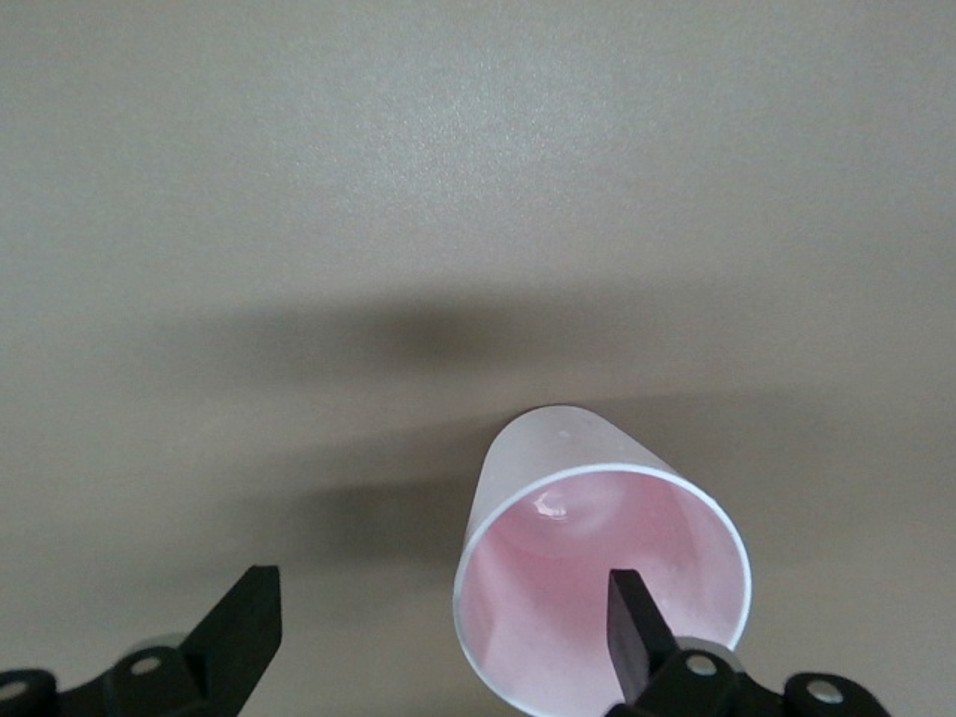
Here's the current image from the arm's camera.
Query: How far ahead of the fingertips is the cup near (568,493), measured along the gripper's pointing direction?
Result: roughly 59 mm
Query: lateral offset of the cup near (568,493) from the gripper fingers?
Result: right: 43 mm
